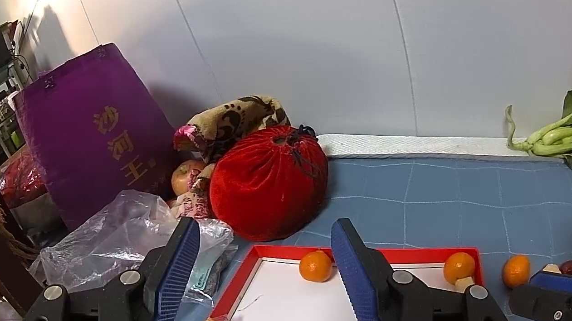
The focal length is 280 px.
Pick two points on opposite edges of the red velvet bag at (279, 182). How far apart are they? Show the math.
Physical span ≈ 16.4 cm
Endpoints: (210, 184), (327, 182)
Span in the image = √((327 − 210)² + (184 − 182)²) = 117 px
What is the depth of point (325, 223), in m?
0.351
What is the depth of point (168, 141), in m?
0.511
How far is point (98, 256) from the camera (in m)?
0.306
